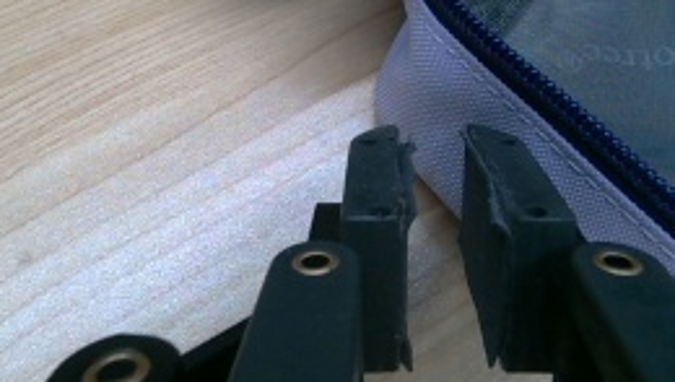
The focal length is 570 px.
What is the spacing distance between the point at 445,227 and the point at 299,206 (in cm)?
3.2

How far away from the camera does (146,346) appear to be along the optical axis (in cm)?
6.4

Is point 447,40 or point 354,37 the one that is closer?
point 447,40

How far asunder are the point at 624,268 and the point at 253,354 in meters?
0.044

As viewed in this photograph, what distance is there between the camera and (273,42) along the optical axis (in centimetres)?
14.3

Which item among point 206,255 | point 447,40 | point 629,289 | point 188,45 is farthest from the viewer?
point 188,45

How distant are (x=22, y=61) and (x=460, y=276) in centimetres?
11.7

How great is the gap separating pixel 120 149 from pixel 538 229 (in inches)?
3.82

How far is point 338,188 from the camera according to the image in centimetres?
12.6

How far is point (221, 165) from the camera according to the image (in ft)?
0.423

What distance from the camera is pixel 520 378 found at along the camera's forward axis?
0.361ft

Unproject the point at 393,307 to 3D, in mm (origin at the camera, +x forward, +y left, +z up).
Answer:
(76, -8, -15)

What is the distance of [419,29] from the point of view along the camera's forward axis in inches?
3.55

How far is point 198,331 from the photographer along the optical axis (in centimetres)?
11.4

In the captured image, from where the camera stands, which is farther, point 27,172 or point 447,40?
point 27,172

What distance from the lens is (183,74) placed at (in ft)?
0.457

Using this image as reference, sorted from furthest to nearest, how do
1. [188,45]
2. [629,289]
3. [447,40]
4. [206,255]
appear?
[188,45] → [206,255] → [447,40] → [629,289]

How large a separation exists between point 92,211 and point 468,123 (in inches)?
3.26

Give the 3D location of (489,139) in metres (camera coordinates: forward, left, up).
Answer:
(0.084, -0.023, 0.008)

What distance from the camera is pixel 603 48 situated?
0.441 feet

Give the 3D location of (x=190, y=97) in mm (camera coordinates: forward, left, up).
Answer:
(136, 35, 23)

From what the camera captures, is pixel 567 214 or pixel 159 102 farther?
pixel 159 102
